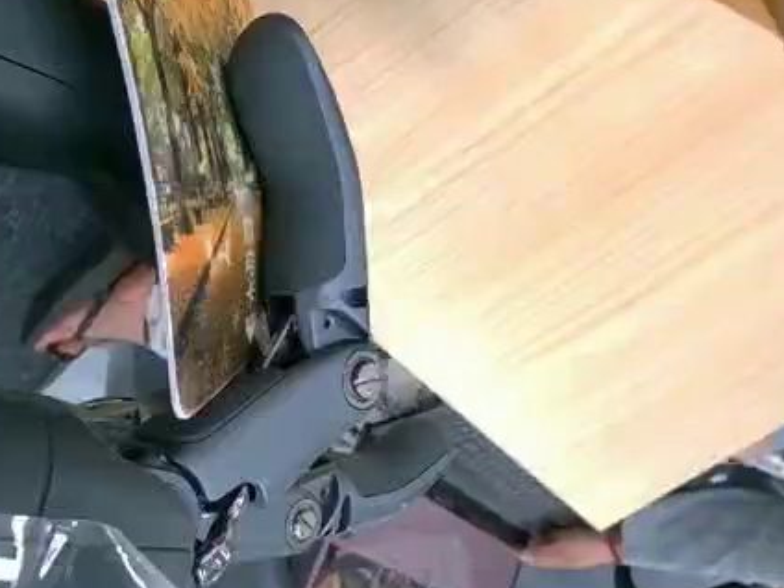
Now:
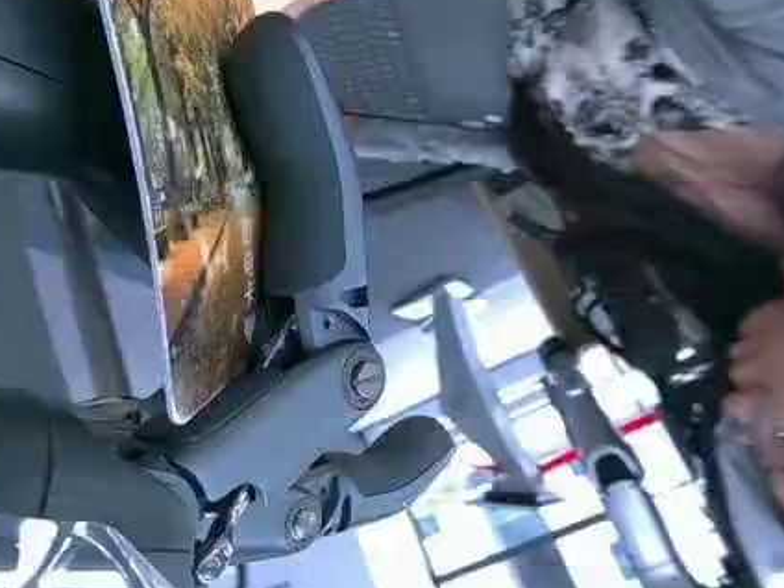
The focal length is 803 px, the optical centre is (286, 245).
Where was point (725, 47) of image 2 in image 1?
out of view
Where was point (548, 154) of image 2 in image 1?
out of view
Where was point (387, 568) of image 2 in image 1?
out of view
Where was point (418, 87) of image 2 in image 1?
[738, 492]
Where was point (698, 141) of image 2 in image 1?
out of view
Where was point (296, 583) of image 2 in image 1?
out of view
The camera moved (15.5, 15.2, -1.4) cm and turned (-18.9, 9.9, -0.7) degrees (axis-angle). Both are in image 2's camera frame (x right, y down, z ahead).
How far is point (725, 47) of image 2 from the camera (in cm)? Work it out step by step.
In image 1: out of view, so can't triangulate
Depth by eye ≈ 53.7 cm
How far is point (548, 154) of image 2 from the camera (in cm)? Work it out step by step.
In image 1: out of view, so can't triangulate
Depth by eye ≈ 75.3 cm
